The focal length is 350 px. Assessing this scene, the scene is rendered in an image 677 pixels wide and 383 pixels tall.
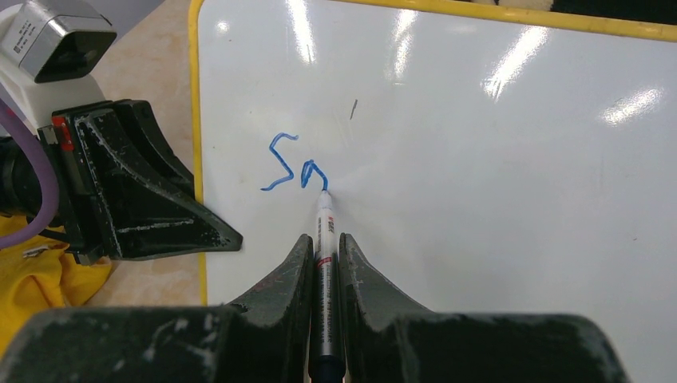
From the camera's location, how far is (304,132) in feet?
0.663

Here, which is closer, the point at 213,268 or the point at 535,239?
the point at 535,239

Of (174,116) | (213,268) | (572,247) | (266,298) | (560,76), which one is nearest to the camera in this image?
(266,298)

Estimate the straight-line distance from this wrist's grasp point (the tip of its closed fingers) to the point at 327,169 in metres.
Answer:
0.068

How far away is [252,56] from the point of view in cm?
19.3

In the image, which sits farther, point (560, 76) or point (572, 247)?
point (572, 247)

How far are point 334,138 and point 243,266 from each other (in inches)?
4.90

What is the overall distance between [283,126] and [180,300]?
0.238 m

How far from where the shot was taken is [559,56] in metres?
0.152

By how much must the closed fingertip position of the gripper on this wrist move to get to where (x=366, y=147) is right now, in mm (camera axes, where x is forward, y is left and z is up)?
(46, -20, 47)

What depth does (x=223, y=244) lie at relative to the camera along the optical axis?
0.240 m

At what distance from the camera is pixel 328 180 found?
210 mm

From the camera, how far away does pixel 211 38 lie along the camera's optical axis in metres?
0.195

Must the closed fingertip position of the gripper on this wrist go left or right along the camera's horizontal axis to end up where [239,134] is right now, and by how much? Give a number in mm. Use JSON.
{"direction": "left", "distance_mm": 58}

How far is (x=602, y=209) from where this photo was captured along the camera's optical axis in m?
0.169

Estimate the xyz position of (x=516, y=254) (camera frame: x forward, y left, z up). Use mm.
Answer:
(190, -99, -33)

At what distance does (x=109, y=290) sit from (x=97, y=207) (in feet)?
0.600

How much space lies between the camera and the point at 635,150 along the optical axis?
157 millimetres

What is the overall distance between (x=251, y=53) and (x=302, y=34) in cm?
3.3

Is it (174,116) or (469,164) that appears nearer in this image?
(469,164)

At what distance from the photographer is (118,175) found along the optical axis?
8.54 inches

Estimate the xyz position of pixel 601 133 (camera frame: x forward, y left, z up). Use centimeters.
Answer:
(15.8, -12.2, 2.8)

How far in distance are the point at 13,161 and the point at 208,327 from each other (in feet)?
0.874

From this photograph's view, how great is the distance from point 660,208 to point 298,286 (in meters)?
0.180

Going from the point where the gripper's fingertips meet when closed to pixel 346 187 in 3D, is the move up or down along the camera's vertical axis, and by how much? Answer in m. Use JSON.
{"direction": "up", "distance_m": 0.025}

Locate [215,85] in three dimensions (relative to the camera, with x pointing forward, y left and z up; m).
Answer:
(0.205, 0.073, 0.065)

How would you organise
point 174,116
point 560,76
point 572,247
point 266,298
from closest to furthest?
1. point 266,298
2. point 560,76
3. point 572,247
4. point 174,116
